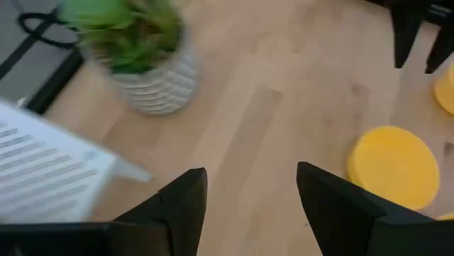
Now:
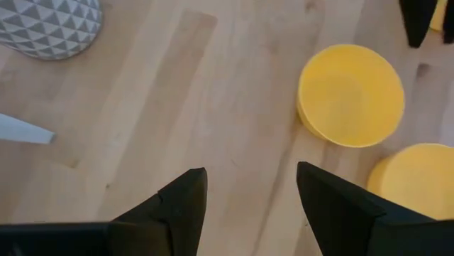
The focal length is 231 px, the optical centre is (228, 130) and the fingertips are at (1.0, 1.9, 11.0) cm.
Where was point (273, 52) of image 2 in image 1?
[326, 125]
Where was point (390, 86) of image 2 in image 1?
[426, 161]
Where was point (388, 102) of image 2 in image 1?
[425, 174]
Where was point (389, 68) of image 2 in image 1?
[425, 148]
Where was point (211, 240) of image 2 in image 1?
out of view
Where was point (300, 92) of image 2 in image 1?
[355, 159]
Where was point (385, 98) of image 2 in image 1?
[422, 171]
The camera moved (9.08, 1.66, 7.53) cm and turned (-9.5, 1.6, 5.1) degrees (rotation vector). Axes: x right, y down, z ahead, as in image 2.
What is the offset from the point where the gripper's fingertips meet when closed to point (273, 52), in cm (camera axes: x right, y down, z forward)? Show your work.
In image 1: (326, 125)
Lens distortion: small
Without the rotation = (326, 125) rotated by (9.5, -1.6, -5.1) degrees = (318, 78)
Parallax in x = 318 - 273 = 45 px
Pixels from centre = 318 - 228 = 90 px
Depth = (focal length * move right - pixels from centre * move ahead) / parallax = (231 * 9.08 - 90 * 7.53) / 45 = (2097.48 - 677.7) / 45 = 1419.78 / 45 = 31.6 cm
Right of the camera = (x - centre x) * depth / focal length = (273 - 228) * 31.6 / 231 = 6.2 cm
Down from the camera = (y - centre y) * depth / focal length = (52 - 130) * 31.6 / 231 = -10.7 cm
From the fingertips = (right, down, depth) - fingertips = (6.2, -10.7, 31.6) - (1.0, 1.9, 11.0) = (5.2, -12.6, 20.6) cm
Between the fingers? no
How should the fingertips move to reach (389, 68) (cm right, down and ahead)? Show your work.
In image 1: (425, 148)
Lens distortion: small
Without the rotation = (425, 148) rotated by (9.5, -1.6, -5.1) degrees = (415, 93)
Parallax in x = 415 - 389 = 26 px
Pixels from centre = 415 - 228 = 187 px
Depth = (focal length * move right - pixels from centre * move ahead) / parallax = (231 * 9.08 - 187 * 7.53) / 26 = (2097.48 - 1408.11) / 26 = 689.37 / 26 = 26.5 cm
Right of the camera: about 18.8 cm
Down from the camera: about -7.2 cm
From the fingertips = (right, down, depth) - fingertips = (18.8, -7.2, 26.5) - (1.0, 1.9, 11.0) = (17.8, -9.1, 15.5) cm
Between the fingers? no
